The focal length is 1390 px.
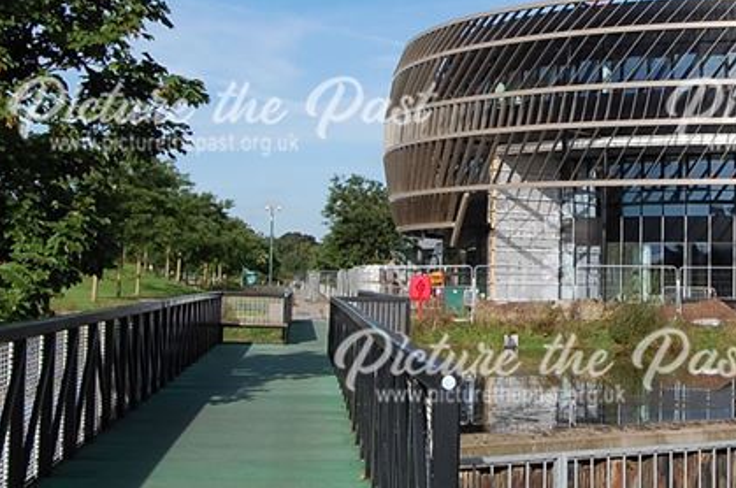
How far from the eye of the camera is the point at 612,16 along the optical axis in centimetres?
5806

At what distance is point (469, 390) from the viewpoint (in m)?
24.3

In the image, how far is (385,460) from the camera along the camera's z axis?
8.54 meters

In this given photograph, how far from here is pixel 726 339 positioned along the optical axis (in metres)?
33.9

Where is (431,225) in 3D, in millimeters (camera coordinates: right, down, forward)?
(3120, -903, 68205)

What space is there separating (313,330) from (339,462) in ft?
82.8

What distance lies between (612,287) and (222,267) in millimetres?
38602

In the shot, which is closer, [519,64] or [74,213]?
[74,213]

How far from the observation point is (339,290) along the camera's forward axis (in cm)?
4995

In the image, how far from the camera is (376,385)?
9002 millimetres

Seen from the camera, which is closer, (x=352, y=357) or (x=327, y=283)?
(x=352, y=357)

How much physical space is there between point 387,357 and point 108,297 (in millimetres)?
52754

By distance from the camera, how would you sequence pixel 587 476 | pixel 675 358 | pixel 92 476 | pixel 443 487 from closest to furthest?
pixel 443 487, pixel 587 476, pixel 92 476, pixel 675 358

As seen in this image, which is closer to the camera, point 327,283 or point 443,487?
point 443,487

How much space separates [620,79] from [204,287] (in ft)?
86.0

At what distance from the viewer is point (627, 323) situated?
1331 inches

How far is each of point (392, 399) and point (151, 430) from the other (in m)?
6.27

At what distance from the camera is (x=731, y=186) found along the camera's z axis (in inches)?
2260

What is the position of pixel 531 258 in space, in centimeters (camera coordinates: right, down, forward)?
(736, 69, 6243)

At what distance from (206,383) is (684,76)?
41.1 m

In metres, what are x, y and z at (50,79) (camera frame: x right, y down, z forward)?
(-3.16, -1.66, 14.35)

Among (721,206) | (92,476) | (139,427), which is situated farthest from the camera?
(721,206)

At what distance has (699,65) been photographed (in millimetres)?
56205
